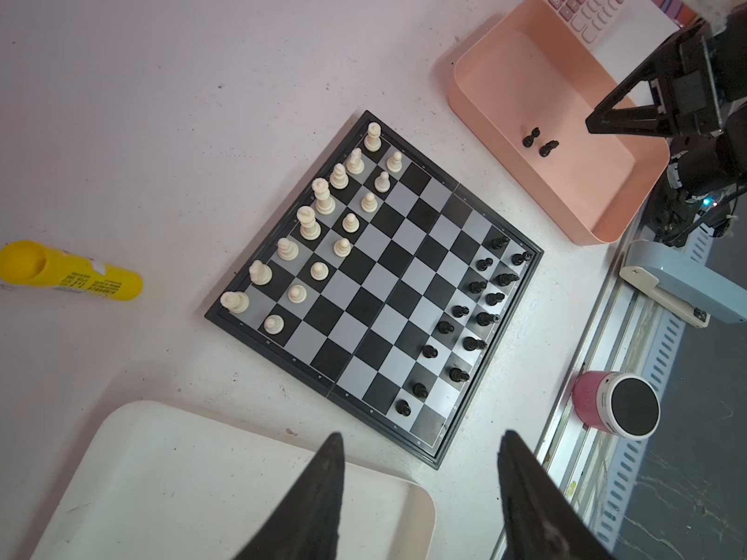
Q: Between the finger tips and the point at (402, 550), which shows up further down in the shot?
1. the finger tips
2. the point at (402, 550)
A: 2.
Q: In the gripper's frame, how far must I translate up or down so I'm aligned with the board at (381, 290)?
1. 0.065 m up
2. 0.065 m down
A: 2.
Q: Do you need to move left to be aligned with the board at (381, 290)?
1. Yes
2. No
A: 1.
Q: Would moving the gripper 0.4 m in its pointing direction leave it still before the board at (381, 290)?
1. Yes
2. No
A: 2.
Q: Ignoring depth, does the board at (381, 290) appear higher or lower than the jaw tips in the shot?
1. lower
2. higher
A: 2.
